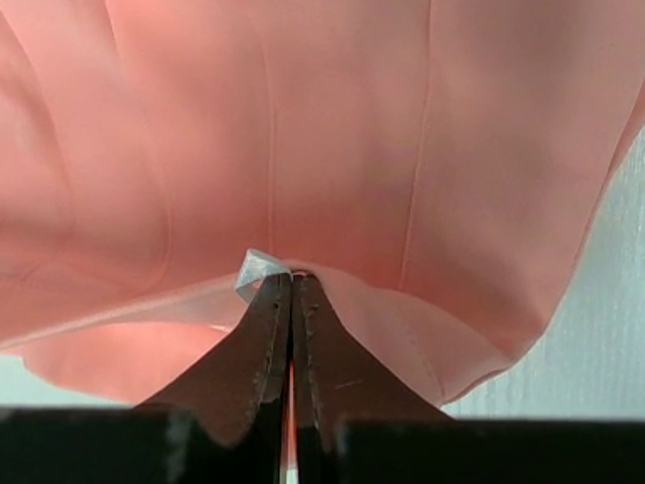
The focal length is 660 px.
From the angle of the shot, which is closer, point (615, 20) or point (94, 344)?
point (615, 20)

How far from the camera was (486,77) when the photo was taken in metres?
0.17

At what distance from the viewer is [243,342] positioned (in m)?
0.10

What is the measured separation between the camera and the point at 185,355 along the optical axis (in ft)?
0.73

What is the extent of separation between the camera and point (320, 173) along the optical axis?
0.19m

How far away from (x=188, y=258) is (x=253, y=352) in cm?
12.3

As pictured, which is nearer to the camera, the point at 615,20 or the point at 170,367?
the point at 615,20

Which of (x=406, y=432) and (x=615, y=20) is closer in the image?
(x=406, y=432)

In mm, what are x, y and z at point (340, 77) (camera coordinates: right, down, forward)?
(5, -46, 178)

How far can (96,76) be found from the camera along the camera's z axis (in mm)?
193

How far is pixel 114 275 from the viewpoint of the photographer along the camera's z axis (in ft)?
0.73

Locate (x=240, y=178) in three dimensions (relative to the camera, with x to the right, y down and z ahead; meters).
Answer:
(-0.025, -0.020, 0.199)

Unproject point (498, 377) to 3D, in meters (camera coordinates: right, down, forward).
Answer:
(0.057, 0.044, 0.211)

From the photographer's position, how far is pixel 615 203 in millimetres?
183

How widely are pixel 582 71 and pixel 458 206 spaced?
0.160ft

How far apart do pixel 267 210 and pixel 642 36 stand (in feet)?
0.37

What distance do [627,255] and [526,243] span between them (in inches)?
1.11

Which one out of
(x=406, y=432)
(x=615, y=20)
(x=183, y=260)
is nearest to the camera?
(x=406, y=432)

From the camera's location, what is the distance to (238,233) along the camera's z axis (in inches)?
8.12

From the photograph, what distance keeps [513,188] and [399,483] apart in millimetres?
163

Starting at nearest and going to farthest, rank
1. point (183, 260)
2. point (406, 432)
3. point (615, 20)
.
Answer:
point (406, 432) < point (615, 20) < point (183, 260)

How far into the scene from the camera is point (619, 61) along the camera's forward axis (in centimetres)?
16.4

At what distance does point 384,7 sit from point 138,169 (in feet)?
0.30
